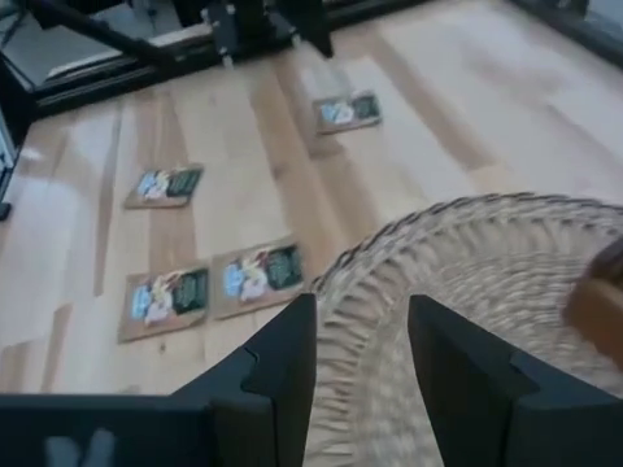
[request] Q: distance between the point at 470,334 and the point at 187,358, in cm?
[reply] 28.4
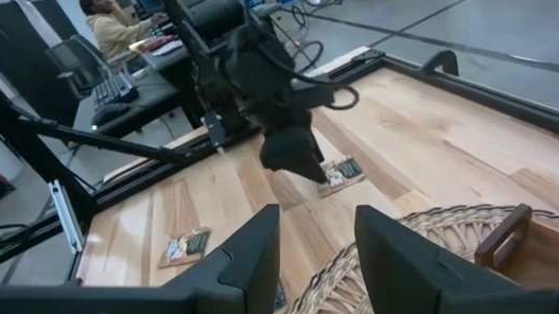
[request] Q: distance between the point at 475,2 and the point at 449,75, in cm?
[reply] 343.0
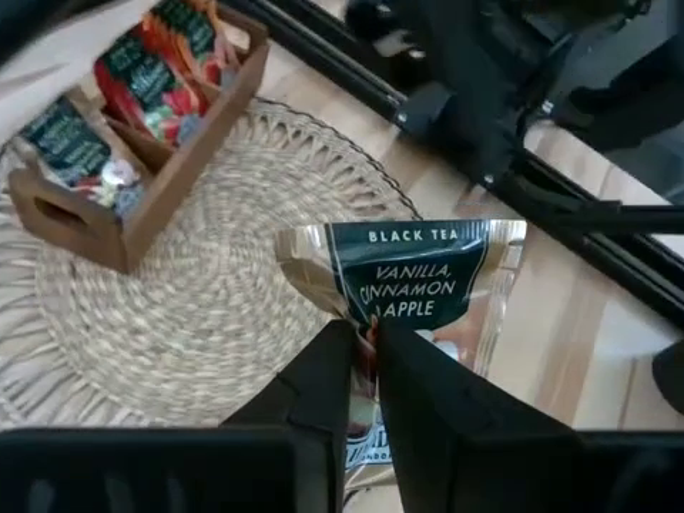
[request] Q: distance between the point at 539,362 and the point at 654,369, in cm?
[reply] 12.5
